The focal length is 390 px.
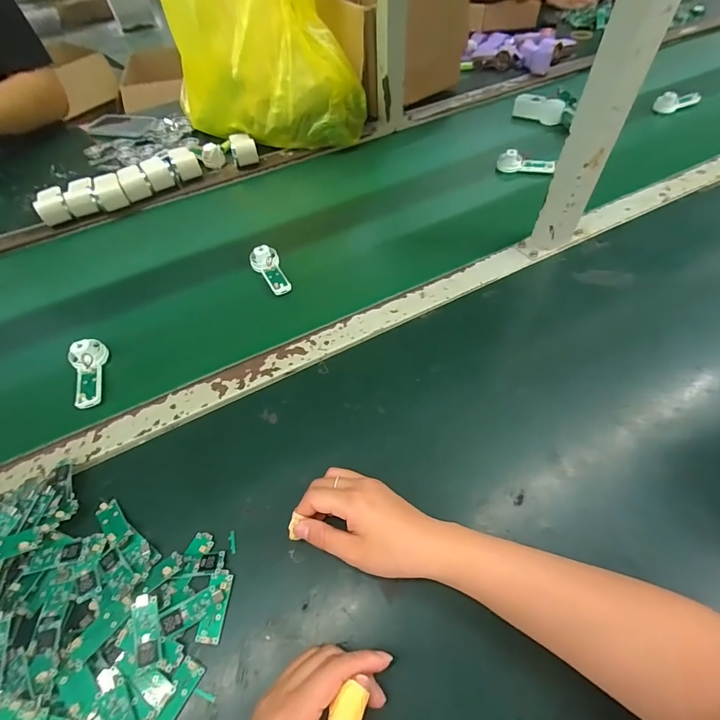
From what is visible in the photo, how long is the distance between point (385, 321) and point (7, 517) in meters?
0.419

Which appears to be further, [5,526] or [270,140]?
[270,140]

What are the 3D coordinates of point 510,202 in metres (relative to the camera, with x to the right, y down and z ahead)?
(0.270, -0.284, 0.696)

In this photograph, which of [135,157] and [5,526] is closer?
[5,526]

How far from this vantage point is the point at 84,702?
278 millimetres

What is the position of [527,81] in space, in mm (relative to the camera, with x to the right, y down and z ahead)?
(380, -632, 879)

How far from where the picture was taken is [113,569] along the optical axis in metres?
0.333

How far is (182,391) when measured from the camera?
1.473ft

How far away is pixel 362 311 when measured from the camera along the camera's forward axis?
505mm

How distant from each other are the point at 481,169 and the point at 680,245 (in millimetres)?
335

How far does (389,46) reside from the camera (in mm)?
673

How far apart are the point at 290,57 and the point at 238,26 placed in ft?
0.302

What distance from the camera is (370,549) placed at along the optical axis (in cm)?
29.5

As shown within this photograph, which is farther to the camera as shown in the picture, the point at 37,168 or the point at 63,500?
the point at 37,168

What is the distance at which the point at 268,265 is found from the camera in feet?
1.805

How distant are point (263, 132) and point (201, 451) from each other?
0.633 m

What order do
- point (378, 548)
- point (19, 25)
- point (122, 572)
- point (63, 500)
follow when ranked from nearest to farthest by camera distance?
point (378, 548), point (122, 572), point (63, 500), point (19, 25)

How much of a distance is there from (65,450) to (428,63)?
92.2cm

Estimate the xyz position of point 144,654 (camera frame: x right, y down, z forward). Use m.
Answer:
(-0.164, 0.224, 0.295)

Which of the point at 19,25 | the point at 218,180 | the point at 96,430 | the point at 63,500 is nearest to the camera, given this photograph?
the point at 63,500

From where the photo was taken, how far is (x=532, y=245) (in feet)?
1.789

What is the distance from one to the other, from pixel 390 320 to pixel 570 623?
0.338m

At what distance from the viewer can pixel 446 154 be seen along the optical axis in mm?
857
